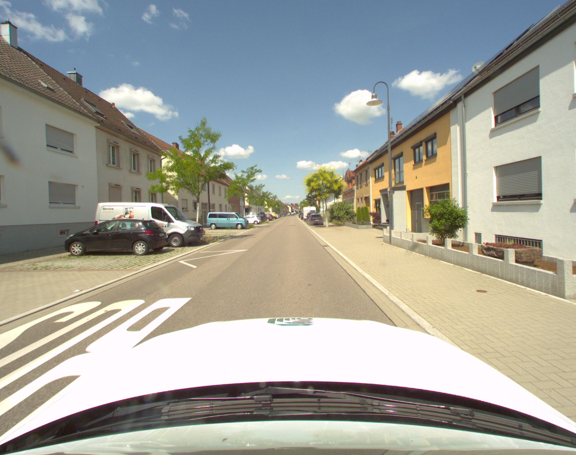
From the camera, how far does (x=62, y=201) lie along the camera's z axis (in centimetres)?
1472

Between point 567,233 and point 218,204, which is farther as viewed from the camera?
point 218,204

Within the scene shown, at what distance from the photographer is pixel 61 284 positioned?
23.3ft

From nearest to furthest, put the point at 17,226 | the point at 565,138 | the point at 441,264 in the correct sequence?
1. the point at 441,264
2. the point at 565,138
3. the point at 17,226

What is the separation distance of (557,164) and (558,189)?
74 centimetres

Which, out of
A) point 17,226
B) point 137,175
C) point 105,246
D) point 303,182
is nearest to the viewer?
point 105,246

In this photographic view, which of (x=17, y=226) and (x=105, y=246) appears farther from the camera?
(x=17, y=226)

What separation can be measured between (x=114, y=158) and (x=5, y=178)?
8.08 meters

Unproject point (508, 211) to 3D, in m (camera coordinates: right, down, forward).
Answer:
(8.14, -0.59, 10.28)

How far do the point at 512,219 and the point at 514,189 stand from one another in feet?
3.61

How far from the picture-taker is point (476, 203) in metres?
12.0

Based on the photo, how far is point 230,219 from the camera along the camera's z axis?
99.4 feet

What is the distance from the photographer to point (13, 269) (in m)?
9.36

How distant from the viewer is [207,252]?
41.1 feet

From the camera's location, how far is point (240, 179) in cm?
3303

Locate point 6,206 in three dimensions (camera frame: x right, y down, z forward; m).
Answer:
(-11.96, -0.89, 11.67)

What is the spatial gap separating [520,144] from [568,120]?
1.75 meters

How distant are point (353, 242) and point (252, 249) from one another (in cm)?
504

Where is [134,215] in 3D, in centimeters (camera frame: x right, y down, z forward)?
(-770, -63, 1388)

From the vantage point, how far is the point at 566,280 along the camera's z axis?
175 inches

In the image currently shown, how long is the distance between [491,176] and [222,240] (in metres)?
14.9

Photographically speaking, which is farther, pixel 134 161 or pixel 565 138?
pixel 134 161

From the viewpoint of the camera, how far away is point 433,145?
15745 millimetres
